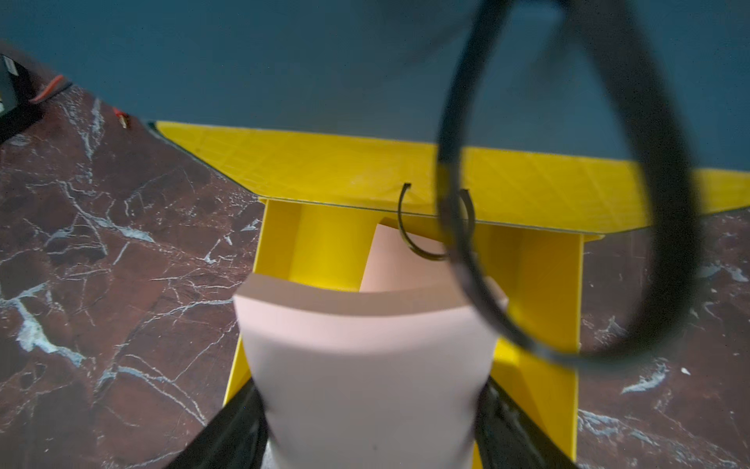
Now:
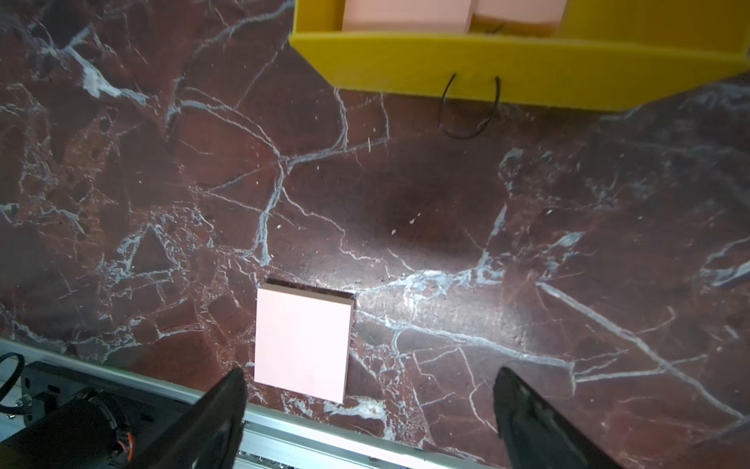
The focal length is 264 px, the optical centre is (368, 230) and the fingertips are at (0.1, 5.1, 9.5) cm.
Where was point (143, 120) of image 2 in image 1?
[72, 381]
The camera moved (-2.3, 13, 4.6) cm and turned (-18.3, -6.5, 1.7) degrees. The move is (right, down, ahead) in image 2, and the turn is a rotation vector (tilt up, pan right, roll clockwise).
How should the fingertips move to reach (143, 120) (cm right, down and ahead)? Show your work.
Match in image 1: (72, 381)
Lens distortion: small, but non-square pixels can throw off triangulation
Depth by eye ≈ 22.1 cm
Right of the camera ≈ -18.9 cm
Down from the camera ≈ -8.6 cm
Offset = (right, down, depth) − fingertips = (-18.9, -8.6, 22.1) − (0.1, 5.1, 9.5) = (-19.0, -13.7, 12.6) cm
Would the fingertips close on that exact spot? no
